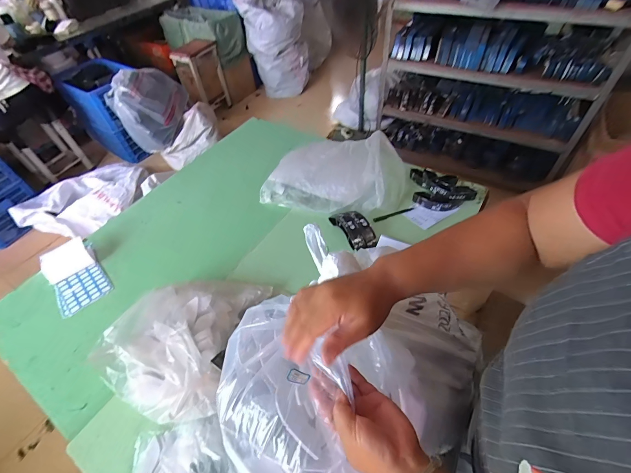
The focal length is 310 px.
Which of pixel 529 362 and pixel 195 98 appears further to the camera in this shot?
pixel 195 98

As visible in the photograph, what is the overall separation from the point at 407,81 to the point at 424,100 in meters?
0.328

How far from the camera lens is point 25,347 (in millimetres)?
787

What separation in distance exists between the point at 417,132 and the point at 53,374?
88.77 inches

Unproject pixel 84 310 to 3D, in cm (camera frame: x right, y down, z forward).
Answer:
(-62.4, 20.1, 84.3)

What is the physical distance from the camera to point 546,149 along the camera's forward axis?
1666mm

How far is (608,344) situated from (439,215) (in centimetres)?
82.2

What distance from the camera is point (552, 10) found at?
4.046ft

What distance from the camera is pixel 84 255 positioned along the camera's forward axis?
0.933 m

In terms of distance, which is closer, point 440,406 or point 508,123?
point 440,406

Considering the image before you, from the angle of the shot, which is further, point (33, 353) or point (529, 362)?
point (33, 353)

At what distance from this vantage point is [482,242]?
0.370 m

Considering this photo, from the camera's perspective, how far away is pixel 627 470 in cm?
15.8

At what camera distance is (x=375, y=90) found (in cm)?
217.2

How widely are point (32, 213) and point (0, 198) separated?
0.671ft

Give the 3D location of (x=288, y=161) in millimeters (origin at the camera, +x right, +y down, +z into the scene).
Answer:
(-89, -251, 1049)

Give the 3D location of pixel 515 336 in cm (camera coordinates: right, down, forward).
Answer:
(17.8, 8.9, 27.8)

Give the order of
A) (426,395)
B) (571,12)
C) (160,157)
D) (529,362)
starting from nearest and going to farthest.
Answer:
(529,362), (426,395), (571,12), (160,157)

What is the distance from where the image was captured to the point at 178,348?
0.657 metres

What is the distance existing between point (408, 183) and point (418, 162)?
3.511 ft

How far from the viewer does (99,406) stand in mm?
695

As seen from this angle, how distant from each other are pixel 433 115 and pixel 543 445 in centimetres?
196.2

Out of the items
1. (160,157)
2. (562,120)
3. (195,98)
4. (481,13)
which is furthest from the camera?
(195,98)
